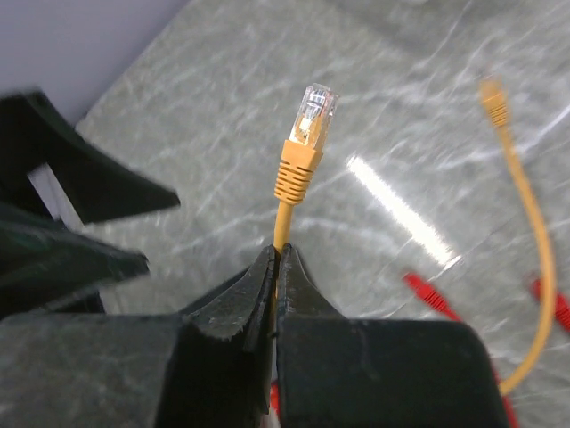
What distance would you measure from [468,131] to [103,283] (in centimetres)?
29.8

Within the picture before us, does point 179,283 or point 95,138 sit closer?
point 179,283

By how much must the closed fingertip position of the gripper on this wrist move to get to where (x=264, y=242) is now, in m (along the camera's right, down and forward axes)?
(-0.023, 0.012, 0.207)

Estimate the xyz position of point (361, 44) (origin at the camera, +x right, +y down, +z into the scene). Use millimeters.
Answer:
(74, -178, 369)

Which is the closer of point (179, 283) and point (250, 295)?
point (250, 295)

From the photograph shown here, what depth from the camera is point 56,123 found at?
9.17 inches

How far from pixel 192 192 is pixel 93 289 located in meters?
0.24

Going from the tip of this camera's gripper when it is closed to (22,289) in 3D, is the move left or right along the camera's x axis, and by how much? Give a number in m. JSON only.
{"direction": "left", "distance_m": 0.130}

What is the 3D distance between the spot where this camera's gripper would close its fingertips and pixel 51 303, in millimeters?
129

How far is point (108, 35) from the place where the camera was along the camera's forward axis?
53.0 centimetres

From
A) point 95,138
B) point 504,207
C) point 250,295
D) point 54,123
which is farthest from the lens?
point 95,138

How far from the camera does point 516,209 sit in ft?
0.89

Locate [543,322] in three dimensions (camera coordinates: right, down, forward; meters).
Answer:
(0.178, 0.077, 0.244)

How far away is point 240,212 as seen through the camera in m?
0.38

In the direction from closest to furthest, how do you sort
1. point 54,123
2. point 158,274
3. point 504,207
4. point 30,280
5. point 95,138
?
point 30,280, point 54,123, point 504,207, point 158,274, point 95,138

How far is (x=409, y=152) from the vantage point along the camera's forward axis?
31.8 cm

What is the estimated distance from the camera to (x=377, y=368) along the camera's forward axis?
3.1 cm

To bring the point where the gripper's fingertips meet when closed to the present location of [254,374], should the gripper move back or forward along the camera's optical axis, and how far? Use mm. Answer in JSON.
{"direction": "back", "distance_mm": 90}

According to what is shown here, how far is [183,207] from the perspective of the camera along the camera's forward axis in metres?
0.41

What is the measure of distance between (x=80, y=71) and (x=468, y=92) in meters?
0.56

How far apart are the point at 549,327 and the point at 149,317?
29.5 cm

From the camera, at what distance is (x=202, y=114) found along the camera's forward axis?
44.0 centimetres

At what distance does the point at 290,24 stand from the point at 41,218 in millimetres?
357

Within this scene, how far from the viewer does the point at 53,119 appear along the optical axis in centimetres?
23.3

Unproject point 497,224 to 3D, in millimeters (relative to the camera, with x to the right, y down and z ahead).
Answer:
(162, 9, 274)

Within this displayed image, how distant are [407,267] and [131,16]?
1.767 ft

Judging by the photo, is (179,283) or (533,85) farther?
(179,283)
